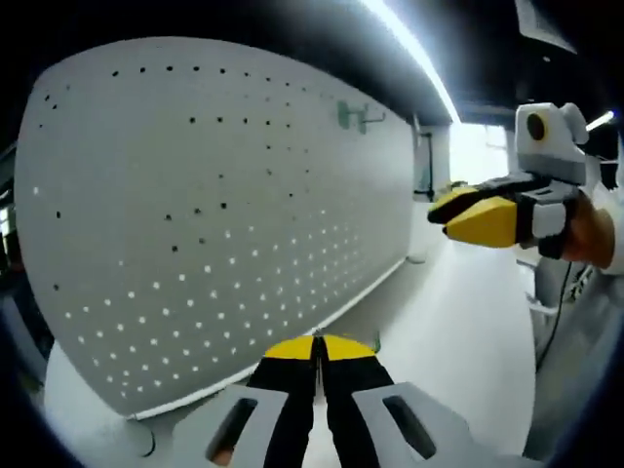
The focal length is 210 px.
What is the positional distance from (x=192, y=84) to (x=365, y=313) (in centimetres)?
39.0

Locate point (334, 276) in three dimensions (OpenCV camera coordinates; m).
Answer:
(0.029, 0.057, 0.308)

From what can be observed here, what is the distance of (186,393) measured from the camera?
5.99 inches

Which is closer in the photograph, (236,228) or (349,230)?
(236,228)

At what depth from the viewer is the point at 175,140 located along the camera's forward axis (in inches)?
4.81

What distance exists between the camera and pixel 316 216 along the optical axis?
255mm

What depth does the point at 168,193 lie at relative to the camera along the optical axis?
12.9cm

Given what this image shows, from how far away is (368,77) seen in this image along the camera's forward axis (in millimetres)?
2719

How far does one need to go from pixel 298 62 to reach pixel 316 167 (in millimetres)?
139

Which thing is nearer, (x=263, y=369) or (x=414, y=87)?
(x=263, y=369)

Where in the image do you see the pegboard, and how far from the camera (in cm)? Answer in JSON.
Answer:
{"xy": [195, 224], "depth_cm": 15.2}

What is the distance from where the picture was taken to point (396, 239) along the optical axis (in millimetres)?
465

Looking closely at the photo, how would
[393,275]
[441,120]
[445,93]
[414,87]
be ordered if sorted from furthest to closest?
[441,120] > [414,87] > [445,93] > [393,275]

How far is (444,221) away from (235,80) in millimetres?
212

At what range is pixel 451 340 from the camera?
0.774 ft

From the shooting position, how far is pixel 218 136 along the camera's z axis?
14.8cm

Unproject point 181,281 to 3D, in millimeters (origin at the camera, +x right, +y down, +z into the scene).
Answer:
(-115, 37, 149)

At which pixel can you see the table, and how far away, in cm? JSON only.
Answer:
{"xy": [458, 341], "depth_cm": 22.9}

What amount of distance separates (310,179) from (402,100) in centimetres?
466.0
